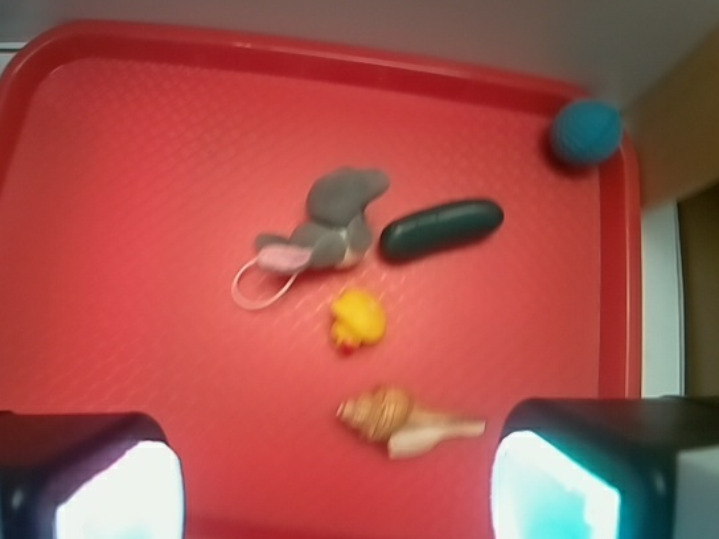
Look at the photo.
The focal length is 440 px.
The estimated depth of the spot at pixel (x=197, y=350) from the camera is 261 mm.
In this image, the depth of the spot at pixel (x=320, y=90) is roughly 308 mm.
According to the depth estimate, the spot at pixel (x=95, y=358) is 255 mm from the camera.
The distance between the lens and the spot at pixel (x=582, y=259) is 292 mm.
